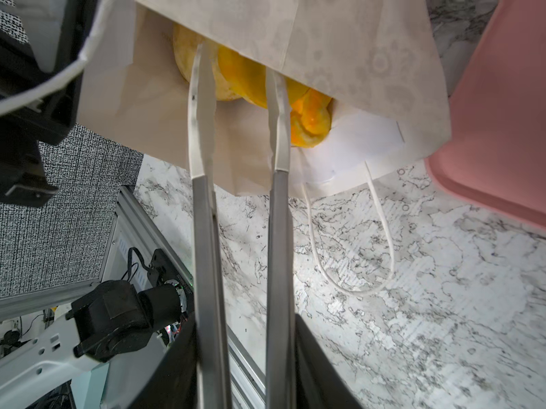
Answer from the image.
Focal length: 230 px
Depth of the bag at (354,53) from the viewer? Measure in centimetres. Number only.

12.3

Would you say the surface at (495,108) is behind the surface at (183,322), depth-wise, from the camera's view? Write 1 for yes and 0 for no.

0

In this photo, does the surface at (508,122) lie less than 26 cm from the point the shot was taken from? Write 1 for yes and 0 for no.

1

